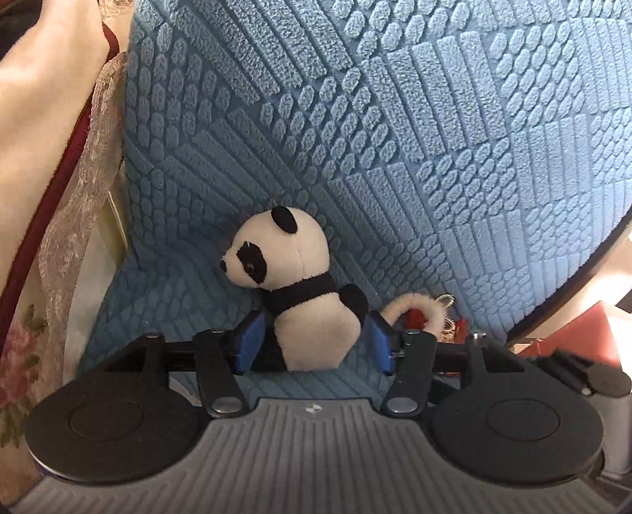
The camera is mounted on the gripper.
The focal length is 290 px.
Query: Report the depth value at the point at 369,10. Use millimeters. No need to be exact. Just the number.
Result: 96
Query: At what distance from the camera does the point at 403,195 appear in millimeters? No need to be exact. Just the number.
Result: 170
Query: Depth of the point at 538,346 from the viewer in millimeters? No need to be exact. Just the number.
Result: 243
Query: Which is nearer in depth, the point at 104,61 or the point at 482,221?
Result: point at 104,61
